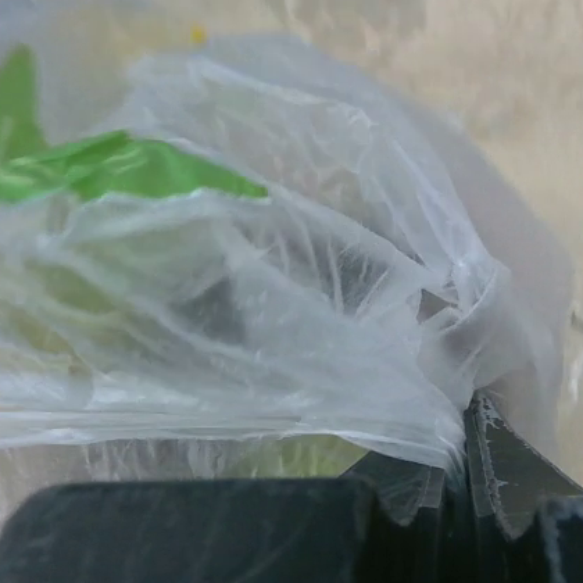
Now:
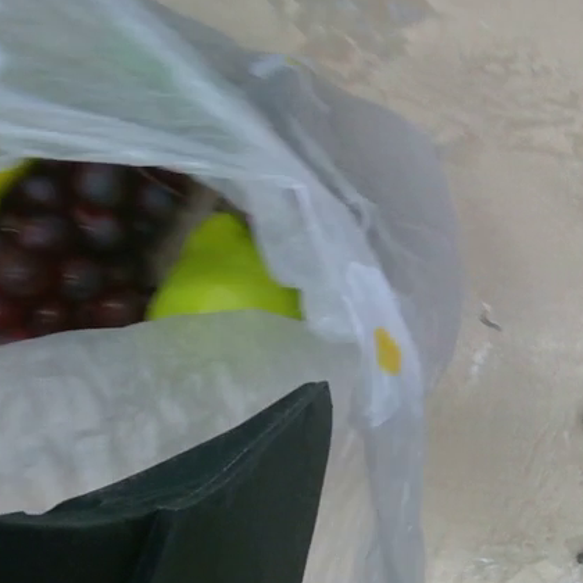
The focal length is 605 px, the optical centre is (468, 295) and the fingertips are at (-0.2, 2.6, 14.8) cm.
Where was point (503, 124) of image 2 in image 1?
[556, 84]
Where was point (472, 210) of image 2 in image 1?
[538, 193]
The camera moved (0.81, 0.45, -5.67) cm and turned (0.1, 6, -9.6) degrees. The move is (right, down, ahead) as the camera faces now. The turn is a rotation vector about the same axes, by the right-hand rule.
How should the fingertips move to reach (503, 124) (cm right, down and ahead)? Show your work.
Match in image 1: (556, 84)
Lens distortion: small
With the camera's turn undone = (556, 84) rotated by (-0.1, -6, 9.6) degrees = (526, 100)
Disparity in y = 100 - 124 = -24 px
Pixels from centre = 100 - 295 = -195 px
Depth = (focal length × move down - pixels from centre × move ahead) / disparity = (605 × 0.45 - (-195) × (-5.67)) / (-24) = (272.25 - 1105.65) / (-24) = -833.4 / (-24) = 34.7 cm
Right of the camera = (x - centre x) × depth / focal length = (503 - 468) × 34.7 / 605 = 2.0 cm
Down from the camera = (y - centre y) × depth / focal length = (124 - 295) × 34.7 / 605 = -9.8 cm
From the fingertips = (right, down, depth) - fingertips = (2.0, -9.8, 34.7) - (-0.2, 2.6, 14.8) = (2.2, -12.4, 19.9) cm
Between the fingers? no
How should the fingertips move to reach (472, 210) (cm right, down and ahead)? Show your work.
Match in image 1: (538, 193)
Lens distortion: small
With the camera's turn undone = (538, 193) rotated by (-0.1, -6, 9.6) degrees = (490, 203)
Disparity in x = 490 - 472 = 18 px
Pixels from centre = 490 - 468 = 22 px
Depth = (focal length × move right - pixels from centre × move ahead) / disparity = (605 × 0.81 - 22 × (-5.67)) / 18 = (490.05 - (-124.74)) / 18 = 614.79 / 18 = 34.2 cm
Right of the camera = (x - centre x) × depth / focal length = (472 - 468) × 34.2 / 605 = 0.2 cm
Down from the camera = (y - centre y) × depth / focal length = (210 - 295) × 34.2 / 605 = -4.8 cm
From the fingertips = (right, down, depth) - fingertips = (0.2, -4.8, 34.2) - (-0.2, 2.6, 14.8) = (0.4, -7.4, 19.4) cm
Between the fingers? no
